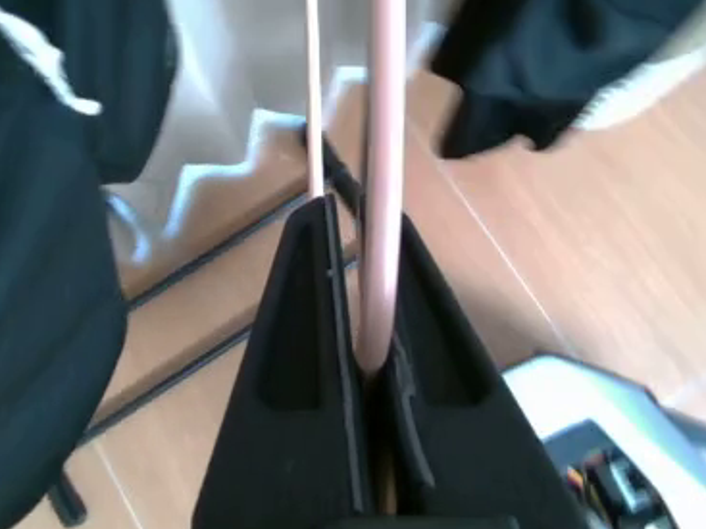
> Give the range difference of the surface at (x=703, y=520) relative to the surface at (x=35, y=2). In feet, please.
1.8 feet
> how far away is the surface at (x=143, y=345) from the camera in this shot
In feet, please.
4.0 feet
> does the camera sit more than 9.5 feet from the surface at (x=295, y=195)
no
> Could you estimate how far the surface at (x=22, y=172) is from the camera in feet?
1.1 feet
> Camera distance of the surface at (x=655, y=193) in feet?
4.2 feet
